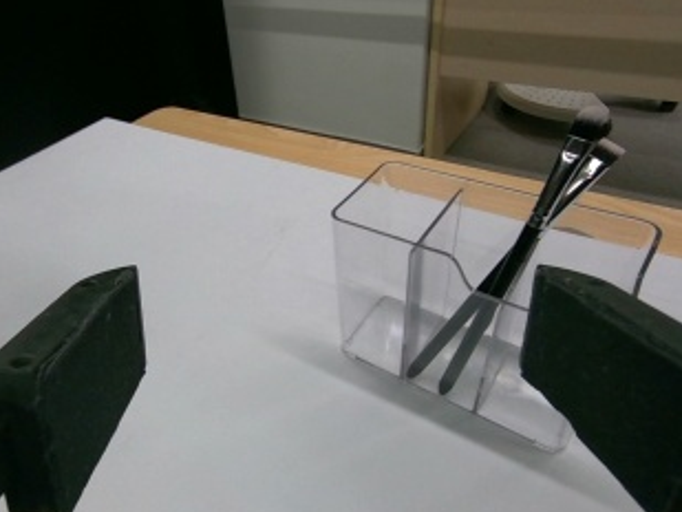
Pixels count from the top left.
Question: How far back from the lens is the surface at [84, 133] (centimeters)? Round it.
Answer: 57 centimeters

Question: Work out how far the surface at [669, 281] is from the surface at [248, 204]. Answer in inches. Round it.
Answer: 12 inches

